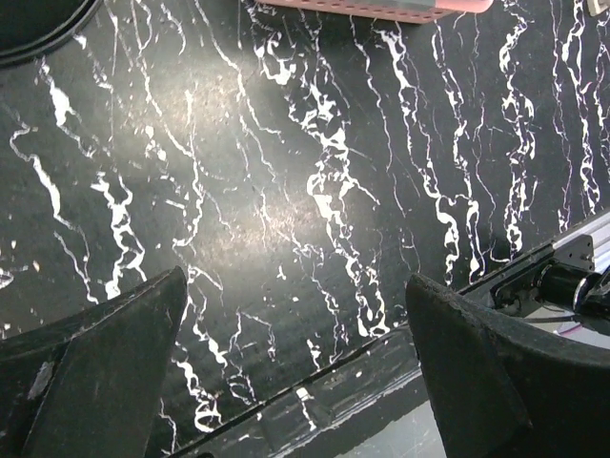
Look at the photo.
farther from camera: pixel [271, 347] or pixel [177, 230]?
Options: pixel [177, 230] | pixel [271, 347]
pixel [271, 347]
What's the z-distance of pixel [233, 97] from the camera?
Options: 0.342 metres | 0.172 metres
0.342 metres
Find the depth of pixel [68, 265].
Options: 1.617 metres | 0.547 metres | 0.318 metres | 0.940 metres
0.318 metres
Estimate how far from the lens pixel [268, 249] is.
Options: 0.730 metres | 0.381 metres
0.381 metres
Checking: how far is pixel [512, 82] from my camera right now?
Options: 0.456 metres | 0.086 metres | 0.261 metres | 0.150 metres
0.456 metres
i need the depth for pixel [384, 147]
Options: 1.173 metres | 0.692 metres | 0.408 metres | 1.988 metres
0.408 metres
distance pixel [268, 249] and pixel [271, 347]
Options: 0.208 metres | 0.109 metres
0.109 metres
